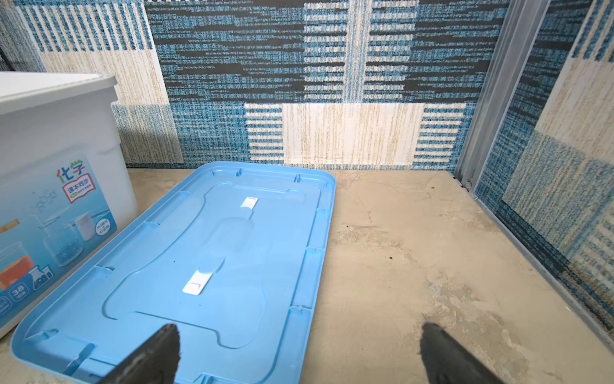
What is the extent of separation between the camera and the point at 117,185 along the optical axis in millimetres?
294

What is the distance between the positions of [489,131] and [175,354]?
52.1 centimetres

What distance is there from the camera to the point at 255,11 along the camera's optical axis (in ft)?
1.288

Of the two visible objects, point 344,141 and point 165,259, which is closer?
point 165,259

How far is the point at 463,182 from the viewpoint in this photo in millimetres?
483

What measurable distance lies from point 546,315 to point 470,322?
0.243ft

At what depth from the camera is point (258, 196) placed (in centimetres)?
38.1

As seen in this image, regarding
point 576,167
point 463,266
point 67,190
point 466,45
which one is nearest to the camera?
point 67,190

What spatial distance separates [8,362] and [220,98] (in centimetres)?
40.1

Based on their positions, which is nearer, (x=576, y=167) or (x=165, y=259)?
(x=165, y=259)

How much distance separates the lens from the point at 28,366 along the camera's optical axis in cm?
18.2

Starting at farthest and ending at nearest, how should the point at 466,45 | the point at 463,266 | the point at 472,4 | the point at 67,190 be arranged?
the point at 466,45 → the point at 472,4 → the point at 463,266 → the point at 67,190

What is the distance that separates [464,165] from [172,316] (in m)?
0.509

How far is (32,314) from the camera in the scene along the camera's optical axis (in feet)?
0.686

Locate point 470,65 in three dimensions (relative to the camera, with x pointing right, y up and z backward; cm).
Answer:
(26.5, 19.2, -41.7)

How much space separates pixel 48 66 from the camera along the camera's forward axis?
0.437 metres

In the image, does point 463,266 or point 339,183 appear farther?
point 339,183

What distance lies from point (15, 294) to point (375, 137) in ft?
1.650

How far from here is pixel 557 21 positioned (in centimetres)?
33.2

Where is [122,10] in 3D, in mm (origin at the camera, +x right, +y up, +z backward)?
(-295, 271, -397)

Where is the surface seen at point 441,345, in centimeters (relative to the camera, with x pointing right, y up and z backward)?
(4.4, -4.8, -8.2)

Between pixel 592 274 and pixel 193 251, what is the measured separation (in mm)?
451

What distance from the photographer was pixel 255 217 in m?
0.337
